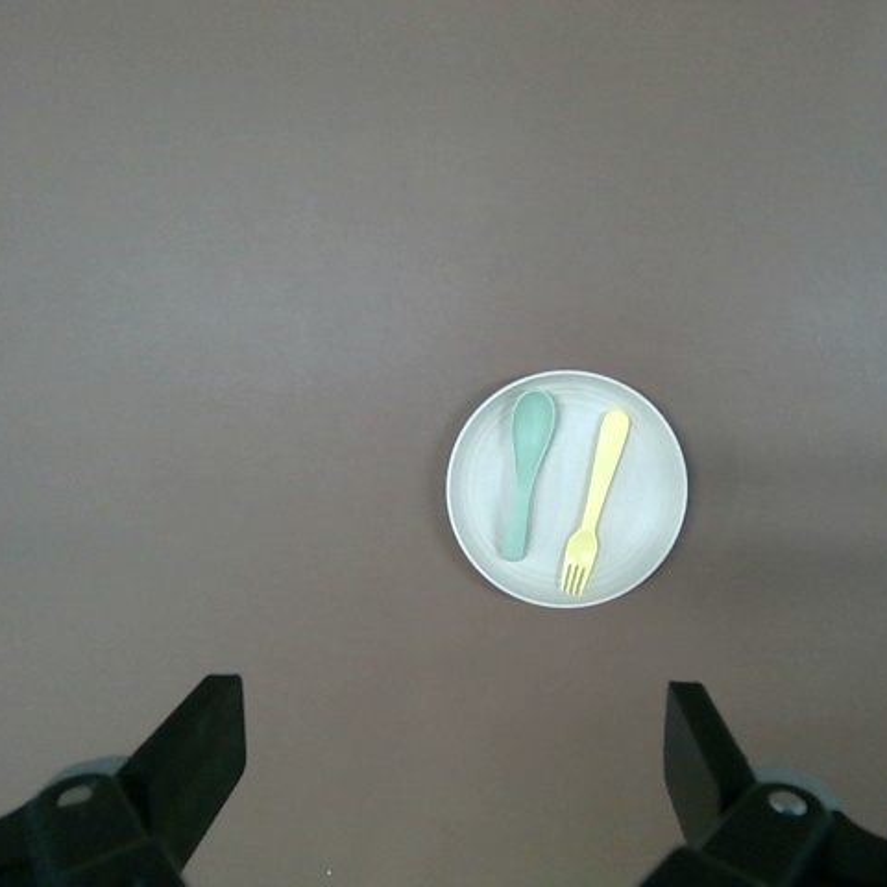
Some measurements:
For the fingers to line up with the spoon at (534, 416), the hand should shift 38 millimeters right.
For the fingertips to be even with the spoon, the arm must advance 441 millimeters.
To be aimed dead at the spoon, I should move in my camera view up.
